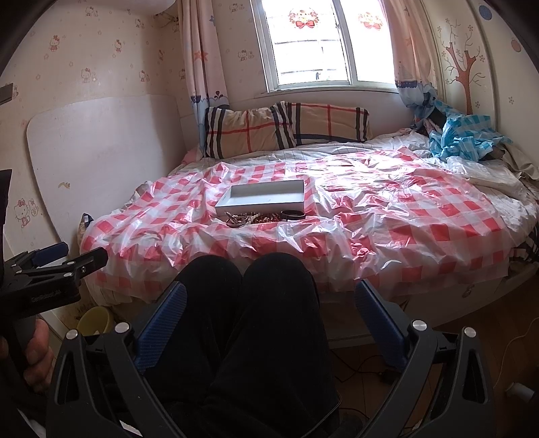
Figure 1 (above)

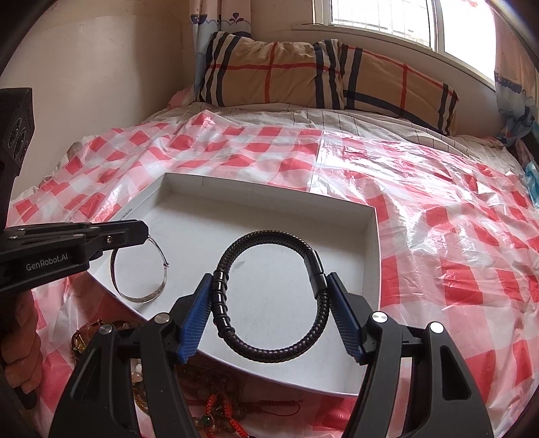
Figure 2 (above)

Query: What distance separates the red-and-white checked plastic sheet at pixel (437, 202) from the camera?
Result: I'd estimate 252 millimetres.
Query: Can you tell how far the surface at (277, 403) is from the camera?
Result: 105 millimetres or so.
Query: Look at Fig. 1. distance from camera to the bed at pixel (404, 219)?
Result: The depth is 429 millimetres.
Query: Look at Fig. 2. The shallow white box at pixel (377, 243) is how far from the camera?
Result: Estimated at 167 millimetres.
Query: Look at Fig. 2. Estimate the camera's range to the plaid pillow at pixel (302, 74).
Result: That's 648 millimetres.
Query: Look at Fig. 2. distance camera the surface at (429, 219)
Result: Its depth is about 208 millimetres.
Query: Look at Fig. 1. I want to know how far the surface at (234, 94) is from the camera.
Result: I'd estimate 1357 millimetres.
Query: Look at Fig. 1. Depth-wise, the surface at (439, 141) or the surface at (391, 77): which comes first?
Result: The surface at (439, 141) is in front.
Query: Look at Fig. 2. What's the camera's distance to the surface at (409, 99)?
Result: It's roughly 586 millimetres from the lens.
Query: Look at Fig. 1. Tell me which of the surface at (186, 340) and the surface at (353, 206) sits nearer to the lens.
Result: The surface at (186, 340) is closer.
